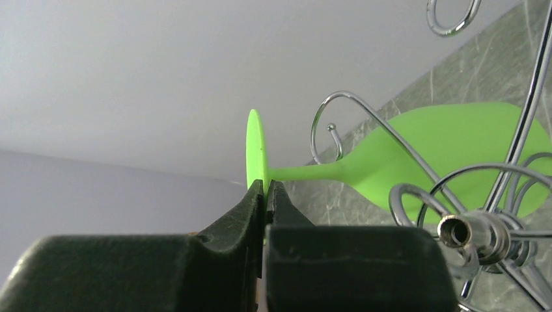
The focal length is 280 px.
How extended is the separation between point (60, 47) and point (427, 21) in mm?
575

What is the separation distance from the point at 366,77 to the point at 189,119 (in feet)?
1.26

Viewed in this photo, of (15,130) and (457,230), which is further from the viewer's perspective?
(15,130)

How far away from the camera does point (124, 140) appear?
681 mm

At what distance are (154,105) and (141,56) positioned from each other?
0.13m

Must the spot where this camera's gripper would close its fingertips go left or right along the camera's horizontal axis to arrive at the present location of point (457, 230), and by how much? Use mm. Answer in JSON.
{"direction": "right", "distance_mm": 68}

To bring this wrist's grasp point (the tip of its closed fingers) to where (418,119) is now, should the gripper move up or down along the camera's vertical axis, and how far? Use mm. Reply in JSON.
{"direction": "up", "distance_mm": 40}

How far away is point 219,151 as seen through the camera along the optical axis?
75.5 cm

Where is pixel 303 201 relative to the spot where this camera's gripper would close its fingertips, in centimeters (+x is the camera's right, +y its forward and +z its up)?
(6.9, 64.3, -11.2)

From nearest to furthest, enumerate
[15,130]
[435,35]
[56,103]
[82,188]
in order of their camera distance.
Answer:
[435,35]
[56,103]
[15,130]
[82,188]

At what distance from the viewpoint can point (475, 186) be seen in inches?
5.91

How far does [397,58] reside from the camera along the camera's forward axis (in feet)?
1.61

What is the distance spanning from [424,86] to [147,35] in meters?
0.48

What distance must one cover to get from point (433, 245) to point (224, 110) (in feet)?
1.96

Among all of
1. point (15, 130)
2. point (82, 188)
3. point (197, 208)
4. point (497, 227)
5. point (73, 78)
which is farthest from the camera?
point (197, 208)

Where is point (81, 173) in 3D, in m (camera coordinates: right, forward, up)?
(-0.524, 0.735, -0.049)

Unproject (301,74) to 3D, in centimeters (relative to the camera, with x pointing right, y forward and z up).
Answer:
(3.8, 51.9, 14.8)

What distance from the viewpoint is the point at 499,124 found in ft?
0.50

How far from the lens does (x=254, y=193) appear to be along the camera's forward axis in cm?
12.5

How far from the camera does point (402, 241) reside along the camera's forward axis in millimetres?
34

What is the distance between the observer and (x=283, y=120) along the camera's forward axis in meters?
0.65

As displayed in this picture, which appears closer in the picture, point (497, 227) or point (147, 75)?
point (497, 227)

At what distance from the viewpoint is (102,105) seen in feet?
1.87

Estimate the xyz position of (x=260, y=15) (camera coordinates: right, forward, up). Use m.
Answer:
(-0.031, 0.410, 0.203)

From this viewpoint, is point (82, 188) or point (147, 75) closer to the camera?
point (147, 75)

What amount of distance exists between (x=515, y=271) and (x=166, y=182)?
852mm

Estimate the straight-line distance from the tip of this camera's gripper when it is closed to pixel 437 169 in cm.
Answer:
9.0
